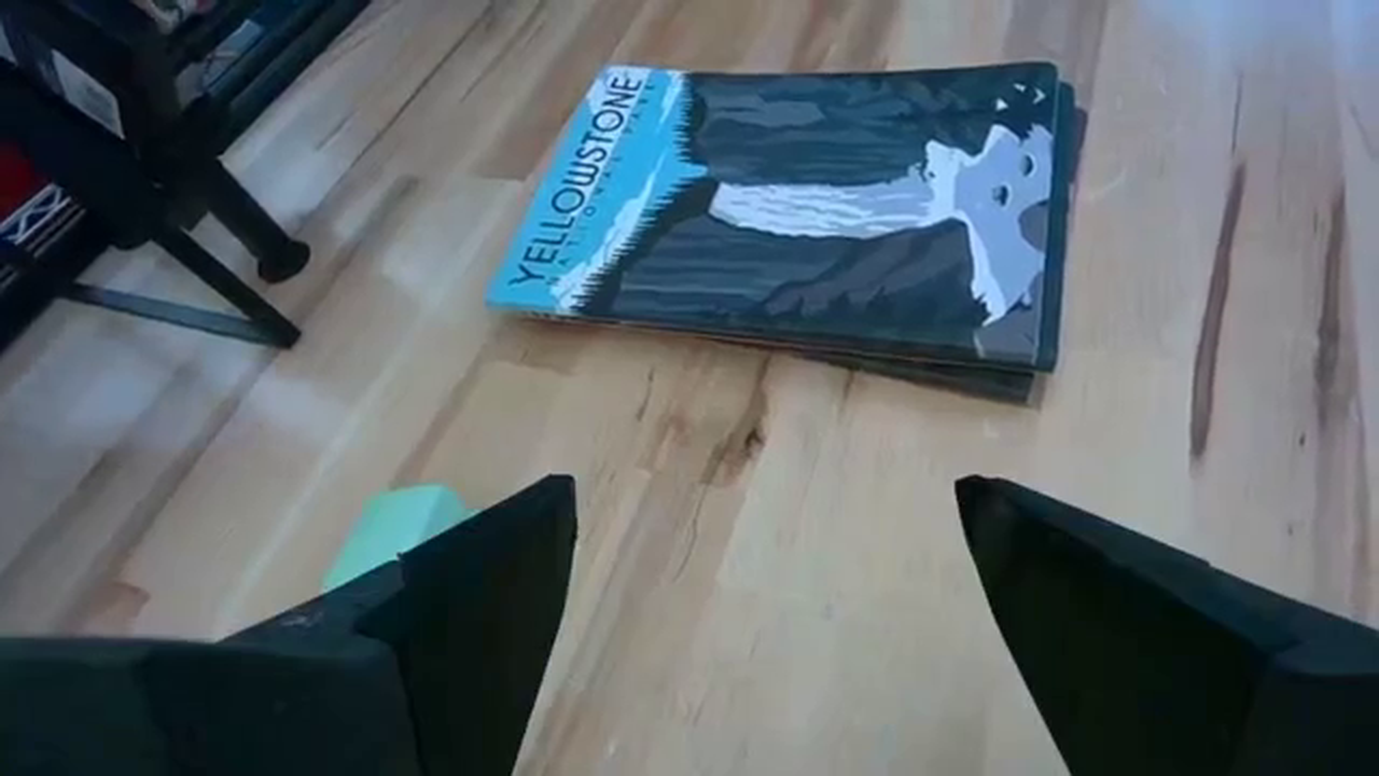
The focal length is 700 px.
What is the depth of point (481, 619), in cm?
7.7
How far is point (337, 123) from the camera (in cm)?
45.1
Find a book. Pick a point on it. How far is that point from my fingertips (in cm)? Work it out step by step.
Where the fingertips would meet: pixel (760, 516), depth ≈ 11.0 cm
Book: pixel (815, 214), depth ≈ 29.1 cm
Forward = object depth - fingertip depth = 29.1 - 11.0 = 18.1 cm
Right of the fingertips ≈ 4.0 cm
Down from the fingertips ≈ -9.4 cm
Straight-line distance = √(forward² + right² + down²) = √(18.1² + 4.0² + (-9.4)²) = 20.8 cm
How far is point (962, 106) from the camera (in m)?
0.306
